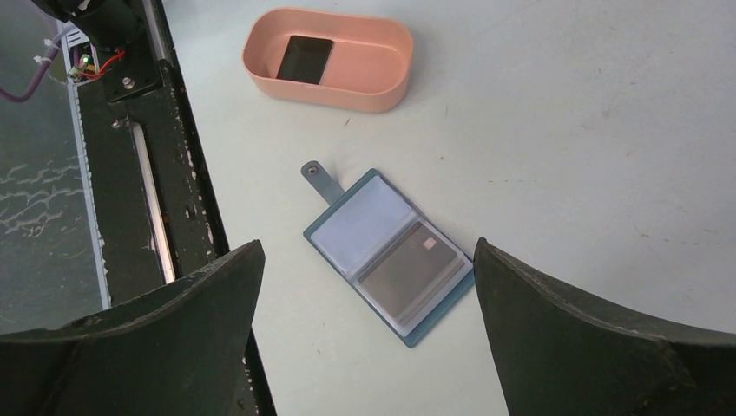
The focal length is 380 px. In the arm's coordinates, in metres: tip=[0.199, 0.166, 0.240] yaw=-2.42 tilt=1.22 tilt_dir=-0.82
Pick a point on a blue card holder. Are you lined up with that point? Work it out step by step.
Blue card holder: pixel (397, 260)
Spot straight below the gripper: (385, 297)
Error right in the picture ≈ 0.012 m
Error up in the picture ≈ 0.036 m
Picture right, in the arm's axes = (cos(yaw), sin(yaw)) = (cos(-2.42), sin(-2.42)) = (-0.751, -0.661)
Picture up, in the arm's axes = (-sin(yaw), cos(yaw)) = (0.661, -0.751)
Move = error right * picture right + error up * picture up = 0.012 * (-0.751, -0.661) + 0.036 * (0.661, -0.751) = (0.015, -0.035) m
Target = tip + move = (0.199, 0.166) + (0.015, -0.035) = (0.214, 0.131) m
Length of the move = sqrt(0.015^2 + (-0.035)^2) = 0.038 m
Lined up (within 0.02 m)? 0.038 >= 0.02, so no
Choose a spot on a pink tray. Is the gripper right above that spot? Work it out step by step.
Pink tray: pixel (364, 81)
Spot straight below the gripper: (385, 297)
Error right in the picture ≈ -0.022 m
Error up in the picture ≈ 0.249 m
Picture right, in the arm's axes = (cos(yaw), sin(yaw)) = (cos(-2.42), sin(-2.42)) = (-0.751, -0.661)
Picture up, in the arm's axes = (-sin(yaw), cos(yaw)) = (0.661, -0.751)
Move = error right * picture right + error up * picture up = -0.022 * (-0.751, -0.661) + 0.249 * (0.661, -0.751) = (0.181, -0.172) m
Target = tip + move = (0.199, 0.166) + (0.181, -0.172) = (0.380, -0.006) m
Length of the move = sqrt(0.181^2 + (-0.172)^2) = 0.250 m
Lined up (within 0.02 m)? 0.250 >= 0.02, so no
